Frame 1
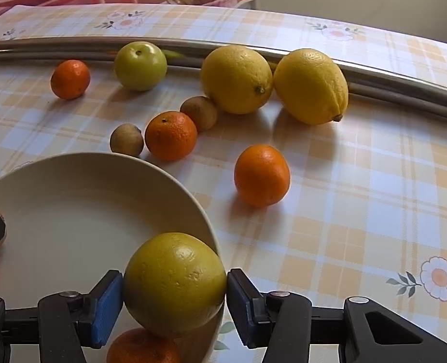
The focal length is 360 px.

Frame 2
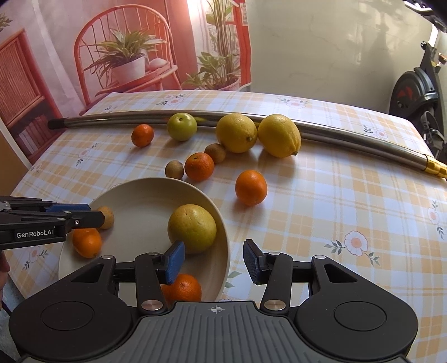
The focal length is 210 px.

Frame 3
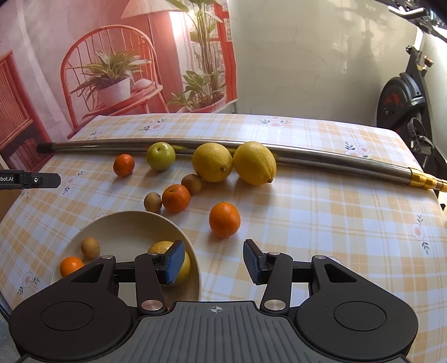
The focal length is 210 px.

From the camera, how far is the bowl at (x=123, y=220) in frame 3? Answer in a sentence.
The estimated depth of the bowl at (x=123, y=220) in frame 3 from the camera is 25.3 centimeters.
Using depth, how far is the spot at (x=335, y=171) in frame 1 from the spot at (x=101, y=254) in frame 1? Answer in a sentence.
The distance from the spot at (x=335, y=171) in frame 1 to the spot at (x=101, y=254) in frame 1 is 17.2 centimeters.
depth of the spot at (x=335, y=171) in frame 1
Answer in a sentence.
The camera is separated from the spot at (x=335, y=171) in frame 1 by 25.6 centimeters.
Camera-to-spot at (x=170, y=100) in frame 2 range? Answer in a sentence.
The spot at (x=170, y=100) in frame 2 lies at roughly 45.6 centimeters from the camera.
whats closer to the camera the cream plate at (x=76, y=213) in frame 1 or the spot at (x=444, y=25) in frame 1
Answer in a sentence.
Of the cream plate at (x=76, y=213) in frame 1 and the spot at (x=444, y=25) in frame 1, the one in front from the camera's view is the cream plate at (x=76, y=213) in frame 1.
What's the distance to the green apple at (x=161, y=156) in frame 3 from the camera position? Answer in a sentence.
The estimated depth of the green apple at (x=161, y=156) in frame 3 from the camera is 31.7 centimeters.
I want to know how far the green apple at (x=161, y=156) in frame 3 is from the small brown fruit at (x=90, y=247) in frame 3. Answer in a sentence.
The direct distance between the green apple at (x=161, y=156) in frame 3 and the small brown fruit at (x=90, y=247) in frame 3 works out to 17.3 centimeters.
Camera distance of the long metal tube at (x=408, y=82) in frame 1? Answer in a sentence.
From the look of it, the long metal tube at (x=408, y=82) in frame 1 is 28.3 centimeters from the camera.
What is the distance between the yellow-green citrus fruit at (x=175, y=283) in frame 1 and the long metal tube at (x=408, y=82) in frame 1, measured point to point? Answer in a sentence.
The actual distance between the yellow-green citrus fruit at (x=175, y=283) in frame 1 and the long metal tube at (x=408, y=82) in frame 1 is close to 27.4 centimeters.
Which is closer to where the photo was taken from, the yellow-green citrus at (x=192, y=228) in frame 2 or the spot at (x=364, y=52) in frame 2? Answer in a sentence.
Between the spot at (x=364, y=52) in frame 2 and the yellow-green citrus at (x=192, y=228) in frame 2, the nearer to the camera turns out to be the yellow-green citrus at (x=192, y=228) in frame 2.
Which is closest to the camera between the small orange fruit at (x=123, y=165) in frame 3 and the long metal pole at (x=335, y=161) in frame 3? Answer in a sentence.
The nearer to the camera, of the small orange fruit at (x=123, y=165) in frame 3 and the long metal pole at (x=335, y=161) in frame 3, is the long metal pole.
